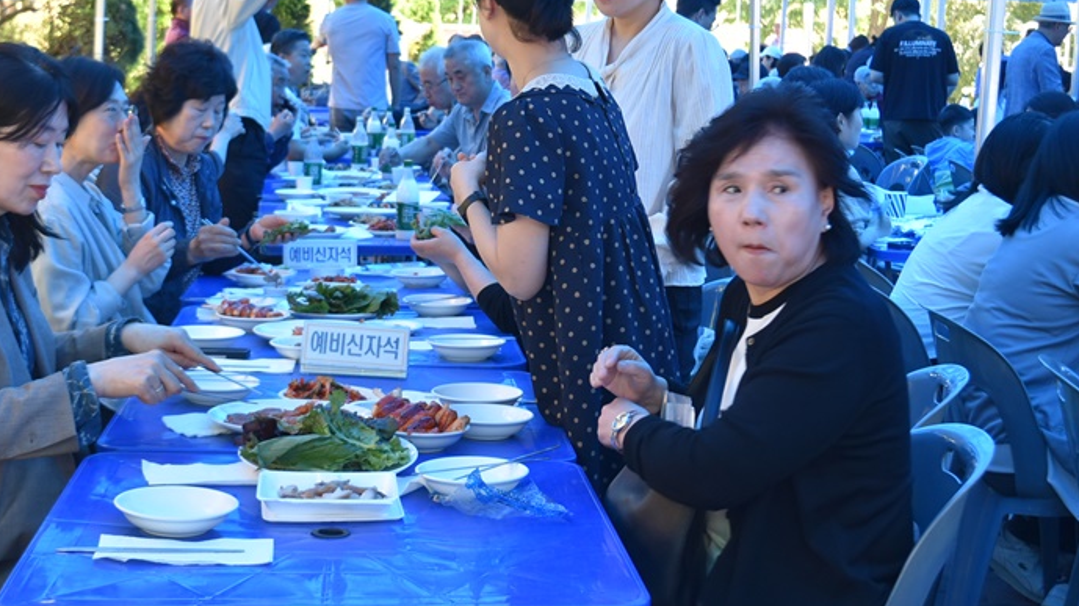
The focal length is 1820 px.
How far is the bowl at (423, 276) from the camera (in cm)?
461.7
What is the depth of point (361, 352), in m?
3.55
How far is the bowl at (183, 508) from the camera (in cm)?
246.4
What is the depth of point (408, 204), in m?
5.67
